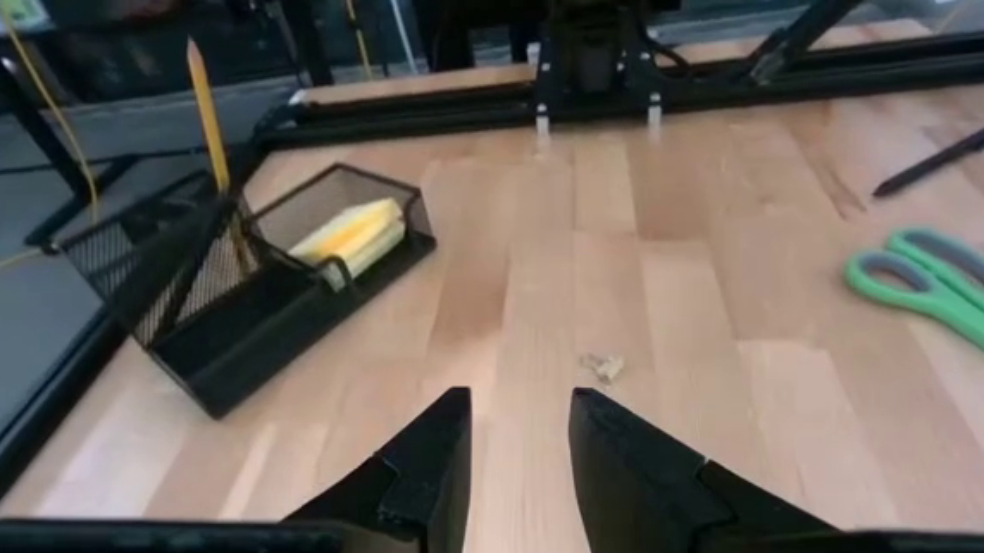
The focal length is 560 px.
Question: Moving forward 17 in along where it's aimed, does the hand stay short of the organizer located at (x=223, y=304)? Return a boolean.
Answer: false

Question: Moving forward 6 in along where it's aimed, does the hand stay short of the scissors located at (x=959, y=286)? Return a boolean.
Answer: true

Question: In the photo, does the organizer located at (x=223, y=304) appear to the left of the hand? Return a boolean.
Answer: true

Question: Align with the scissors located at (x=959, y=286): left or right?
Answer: right

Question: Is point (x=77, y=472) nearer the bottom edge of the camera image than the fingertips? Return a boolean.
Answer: true

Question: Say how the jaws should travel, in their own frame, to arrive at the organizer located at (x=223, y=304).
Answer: 7.3 in to the left, 2.7 in down, 10.6 in forward

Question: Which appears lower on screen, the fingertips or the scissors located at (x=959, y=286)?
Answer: the fingertips

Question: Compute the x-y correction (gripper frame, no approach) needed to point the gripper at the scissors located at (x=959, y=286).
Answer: 10.5 in to the right, 1.5 in down

